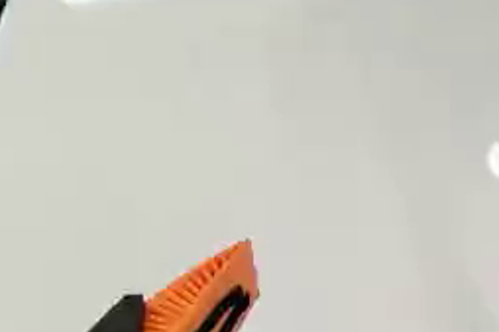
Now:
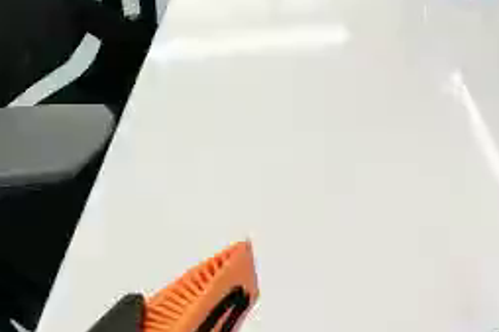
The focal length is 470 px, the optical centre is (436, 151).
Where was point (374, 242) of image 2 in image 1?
out of view
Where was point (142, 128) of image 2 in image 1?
out of view
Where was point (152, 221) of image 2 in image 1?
out of view
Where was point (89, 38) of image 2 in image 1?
out of view
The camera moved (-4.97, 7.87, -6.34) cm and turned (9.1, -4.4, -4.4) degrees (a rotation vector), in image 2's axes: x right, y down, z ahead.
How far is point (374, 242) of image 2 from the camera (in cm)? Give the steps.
Match in image 1: out of view, so can't triangulate
Estimated depth ≈ 27.7 cm
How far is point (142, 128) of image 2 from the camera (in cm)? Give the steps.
Match in image 1: out of view, so can't triangulate
Estimated depth ≈ 34.5 cm
